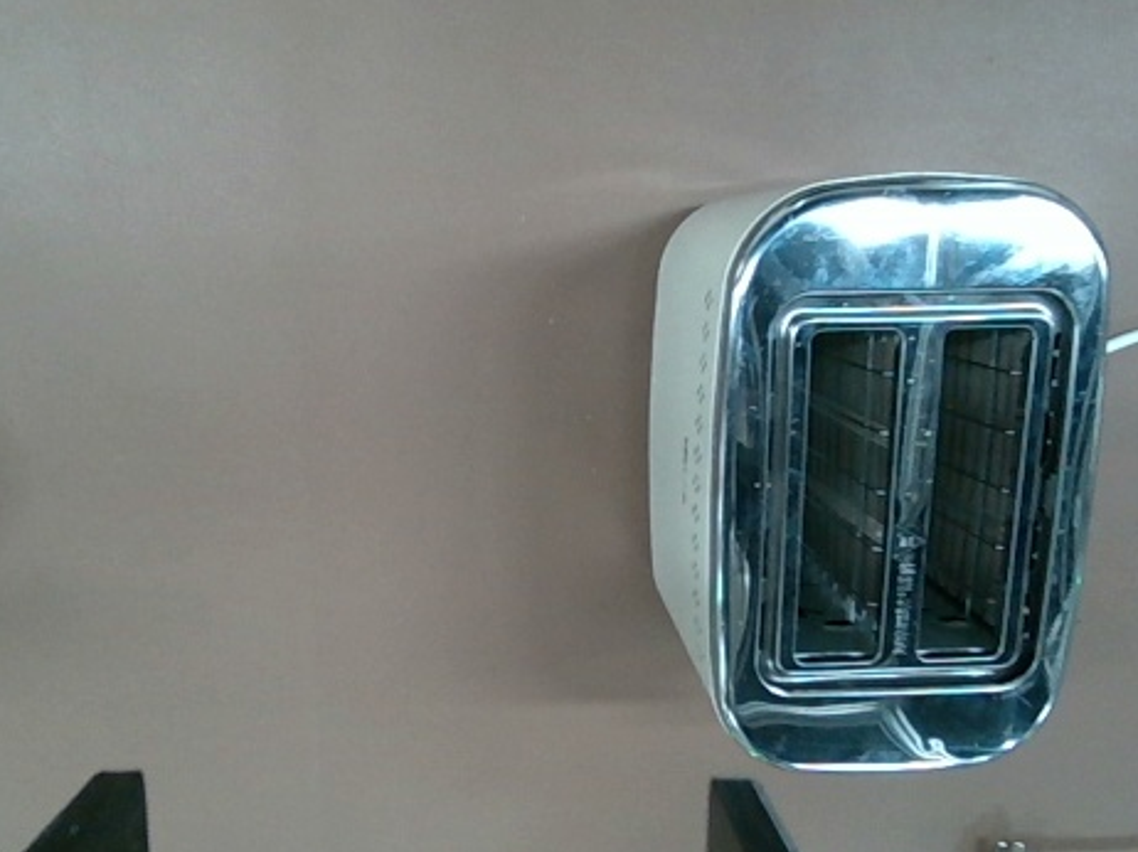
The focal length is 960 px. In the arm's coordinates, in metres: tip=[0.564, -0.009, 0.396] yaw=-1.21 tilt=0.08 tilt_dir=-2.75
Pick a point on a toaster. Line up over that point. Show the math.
Toaster: pixel (915, 474)
Going straight down, the gripper lands at: (471, 421)
Error right in the image ≈ 0.180 m
Error up in the image ≈ 0.007 m (as if seen from straight overhead; perspective puts the point's pixel below the landing spot)
Image right, in the arm's axes = (cos(yaw), sin(yaw)) = (cos(-1.21), sin(-1.21)) = (0.353, -0.936)
Image up, in the arm's axes = (-sin(yaw), cos(yaw)) = (0.936, 0.353)
Move = error right × image right + error up × image up = 0.180 × (0.353, -0.936) + 0.007 × (0.936, 0.353) = (0.070, -0.166) m
New position = tip + move = (0.564, -0.009) + (0.070, -0.166) = (0.634, -0.175) m
Distance to move = √(0.070² + (-0.166)²) = 0.180 m
Lined up before moving (within 0.02 m)? 0.180 ≥ 0.02, so no
